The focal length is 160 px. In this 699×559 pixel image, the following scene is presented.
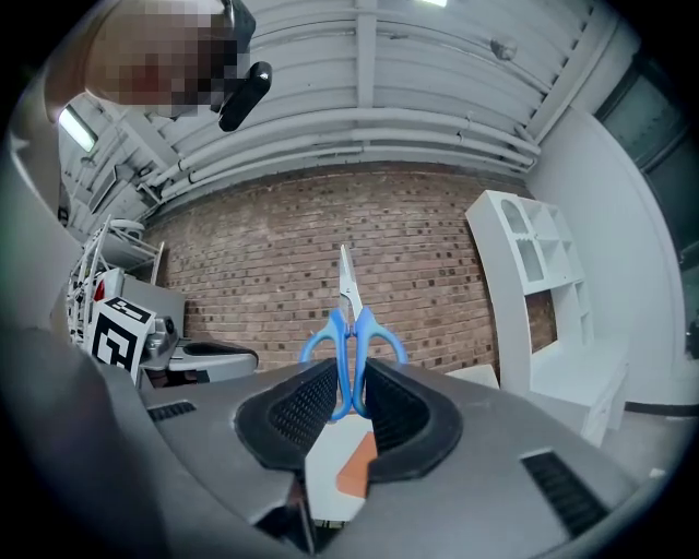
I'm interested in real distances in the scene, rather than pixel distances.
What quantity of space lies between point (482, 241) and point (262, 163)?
172.2cm

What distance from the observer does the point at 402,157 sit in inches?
49.20

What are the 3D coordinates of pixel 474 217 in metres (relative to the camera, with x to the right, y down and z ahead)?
(0.838, -0.415, 0.936)

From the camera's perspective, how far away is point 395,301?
3.114ft

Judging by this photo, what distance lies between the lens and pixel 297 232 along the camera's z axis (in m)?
1.09

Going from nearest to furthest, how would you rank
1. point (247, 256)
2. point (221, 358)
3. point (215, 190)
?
point (221, 358)
point (247, 256)
point (215, 190)

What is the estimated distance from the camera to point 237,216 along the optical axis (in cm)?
115.2

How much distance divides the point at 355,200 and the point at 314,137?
1.938ft

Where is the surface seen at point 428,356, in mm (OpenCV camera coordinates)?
(450, 455, 861)

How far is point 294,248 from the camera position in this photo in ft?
3.46

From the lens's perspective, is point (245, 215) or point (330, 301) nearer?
point (330, 301)

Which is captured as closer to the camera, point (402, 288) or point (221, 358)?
point (221, 358)

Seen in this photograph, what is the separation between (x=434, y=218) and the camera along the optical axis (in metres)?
1.09

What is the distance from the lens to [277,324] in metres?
0.93

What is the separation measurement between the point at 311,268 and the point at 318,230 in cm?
26.7

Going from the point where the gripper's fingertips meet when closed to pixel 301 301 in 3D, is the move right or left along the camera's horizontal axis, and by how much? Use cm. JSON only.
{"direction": "left", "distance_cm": 29.0}

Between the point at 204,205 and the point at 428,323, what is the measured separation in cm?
216.2

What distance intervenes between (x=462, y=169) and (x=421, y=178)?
53.4 cm

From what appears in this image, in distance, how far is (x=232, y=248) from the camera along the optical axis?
3.532 ft

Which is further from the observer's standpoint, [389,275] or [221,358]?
[389,275]

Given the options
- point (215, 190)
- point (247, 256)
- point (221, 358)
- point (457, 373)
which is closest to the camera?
point (221, 358)

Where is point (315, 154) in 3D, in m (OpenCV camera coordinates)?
(-0.285, -0.977, 1.104)

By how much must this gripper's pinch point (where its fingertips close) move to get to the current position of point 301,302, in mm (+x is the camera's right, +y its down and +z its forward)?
(-290, 94, 856)

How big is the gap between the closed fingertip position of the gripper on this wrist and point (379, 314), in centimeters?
85.9

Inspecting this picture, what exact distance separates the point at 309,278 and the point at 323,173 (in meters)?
0.92

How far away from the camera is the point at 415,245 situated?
1040 millimetres

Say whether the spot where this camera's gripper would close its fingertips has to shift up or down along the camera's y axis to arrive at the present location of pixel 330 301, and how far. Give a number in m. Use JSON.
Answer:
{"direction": "down", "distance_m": 0.084}
